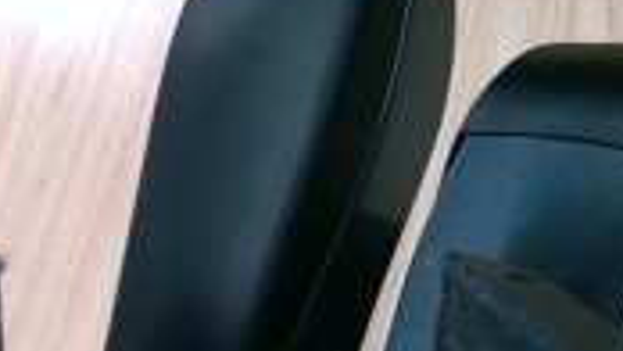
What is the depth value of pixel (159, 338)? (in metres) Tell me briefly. It's 0.098 metres away.
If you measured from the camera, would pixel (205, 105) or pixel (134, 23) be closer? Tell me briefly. Pixel (205, 105) is the nearer one.
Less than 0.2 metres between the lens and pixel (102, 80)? no
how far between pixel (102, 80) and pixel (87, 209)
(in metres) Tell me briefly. Around 0.053 metres, point to point.
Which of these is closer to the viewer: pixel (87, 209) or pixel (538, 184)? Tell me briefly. Pretty sure it's pixel (538, 184).
